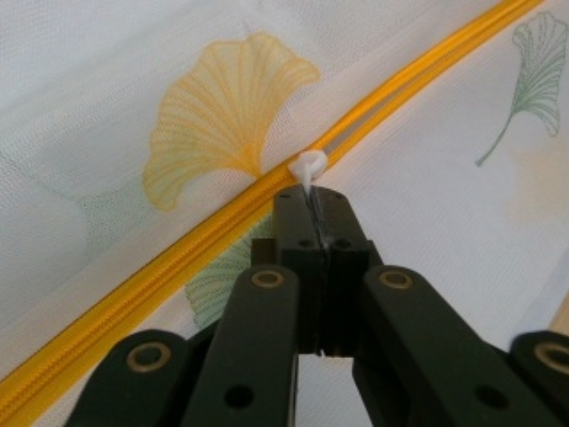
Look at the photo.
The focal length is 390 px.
camera to the yellow zipper near (x=185, y=255) longer than camera to the point at (x=511, y=180)?
=> No.
What is the direct line distance between the yellow zipper near (x=185, y=255) and the point at (x=399, y=310)? Tell me briefly.
=> Straight line: 58 mm.
Checking: how far is the point at (x=198, y=258) from my camera right now? Tell me briefly.
=> Roughly 101 mm from the viewpoint.
Please identify which of the point at (x=228, y=271) and the point at (x=438, y=249) is nearest the camera. Answer in a sentence.
=> The closer one is the point at (x=228, y=271).
In this photo, does the point at (x=57, y=150) lie less than 70 mm from the point the shot was taken from?
=> No.
